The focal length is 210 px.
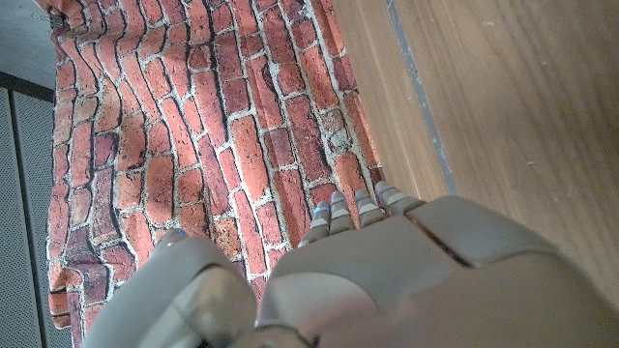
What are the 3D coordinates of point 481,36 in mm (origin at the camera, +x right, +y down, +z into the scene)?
(114, -86, 139)

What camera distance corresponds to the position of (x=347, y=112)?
1.691ft

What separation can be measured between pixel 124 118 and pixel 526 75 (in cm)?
82.0

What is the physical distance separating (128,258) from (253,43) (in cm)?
59.2

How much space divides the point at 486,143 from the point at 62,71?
1099mm

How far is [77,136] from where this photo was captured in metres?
0.599

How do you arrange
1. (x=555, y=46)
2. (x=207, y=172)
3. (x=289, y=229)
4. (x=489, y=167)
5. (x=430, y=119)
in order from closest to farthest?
(x=555, y=46), (x=489, y=167), (x=430, y=119), (x=289, y=229), (x=207, y=172)

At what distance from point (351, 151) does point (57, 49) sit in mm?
984

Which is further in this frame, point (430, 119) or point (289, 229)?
point (289, 229)

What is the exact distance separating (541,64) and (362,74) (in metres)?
0.363

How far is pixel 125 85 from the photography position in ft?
2.042

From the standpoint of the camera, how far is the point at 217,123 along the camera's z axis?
0.508m

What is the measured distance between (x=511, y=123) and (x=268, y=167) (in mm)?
404

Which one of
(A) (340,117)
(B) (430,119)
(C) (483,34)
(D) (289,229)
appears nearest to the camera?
(C) (483,34)

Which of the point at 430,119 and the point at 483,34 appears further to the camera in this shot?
the point at 430,119

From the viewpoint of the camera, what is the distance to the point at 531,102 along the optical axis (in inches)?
4.70

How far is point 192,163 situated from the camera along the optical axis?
1.872 ft

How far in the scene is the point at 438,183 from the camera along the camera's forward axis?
24.9 cm

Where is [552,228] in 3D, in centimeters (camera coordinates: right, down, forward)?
(14.8, 2.7, 12.8)

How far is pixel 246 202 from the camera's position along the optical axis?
0.496 metres

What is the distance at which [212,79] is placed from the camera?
0.534m

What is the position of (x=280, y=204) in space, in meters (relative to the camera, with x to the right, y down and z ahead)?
(-0.053, 0.049, 0.462)

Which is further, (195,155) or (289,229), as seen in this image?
(195,155)
